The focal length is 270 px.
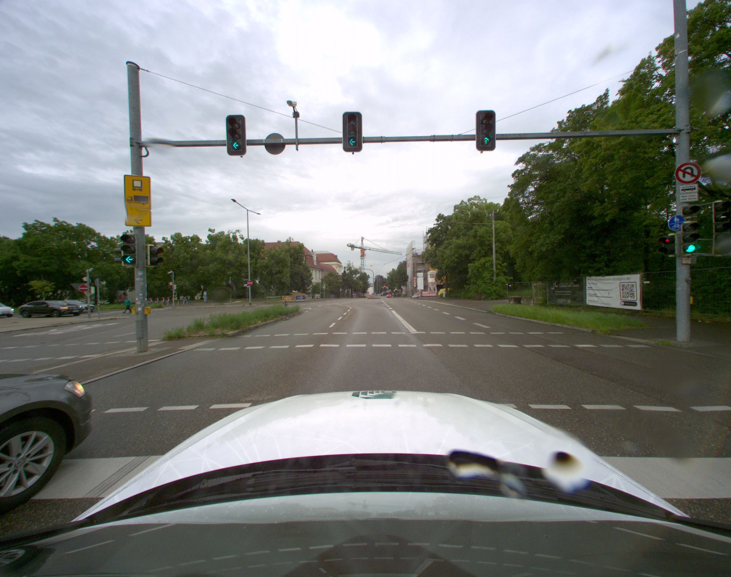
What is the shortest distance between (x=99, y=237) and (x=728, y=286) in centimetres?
6907

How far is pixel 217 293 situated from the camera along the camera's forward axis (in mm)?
51702

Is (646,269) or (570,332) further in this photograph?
(646,269)

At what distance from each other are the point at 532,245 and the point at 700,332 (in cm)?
907

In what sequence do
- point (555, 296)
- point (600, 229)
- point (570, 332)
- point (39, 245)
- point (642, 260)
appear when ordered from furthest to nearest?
point (39, 245)
point (555, 296)
point (642, 260)
point (600, 229)
point (570, 332)

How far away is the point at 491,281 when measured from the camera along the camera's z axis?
33.5 metres

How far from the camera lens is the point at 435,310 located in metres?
20.3

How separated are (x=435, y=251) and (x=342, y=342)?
135ft

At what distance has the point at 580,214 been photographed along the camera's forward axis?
1467 cm

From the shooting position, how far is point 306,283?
61886mm

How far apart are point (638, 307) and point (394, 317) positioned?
39.4 feet

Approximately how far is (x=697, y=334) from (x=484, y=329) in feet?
19.3

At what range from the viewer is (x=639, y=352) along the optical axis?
641 cm

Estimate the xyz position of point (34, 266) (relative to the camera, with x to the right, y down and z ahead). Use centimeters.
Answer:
(-4642, -303, 3935)

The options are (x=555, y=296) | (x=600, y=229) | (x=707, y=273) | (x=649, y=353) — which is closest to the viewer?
(x=649, y=353)

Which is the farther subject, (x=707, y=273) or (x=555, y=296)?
(x=555, y=296)

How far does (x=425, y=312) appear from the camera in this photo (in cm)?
1830

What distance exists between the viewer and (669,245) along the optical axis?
7.39m

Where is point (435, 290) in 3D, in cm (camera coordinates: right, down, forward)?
(1814, 59, 6982)

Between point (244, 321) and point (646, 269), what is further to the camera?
point (646, 269)

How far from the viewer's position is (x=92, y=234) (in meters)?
46.7

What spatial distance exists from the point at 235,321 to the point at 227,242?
4527 centimetres

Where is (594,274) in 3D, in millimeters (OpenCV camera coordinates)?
(13563, -795, 15945)
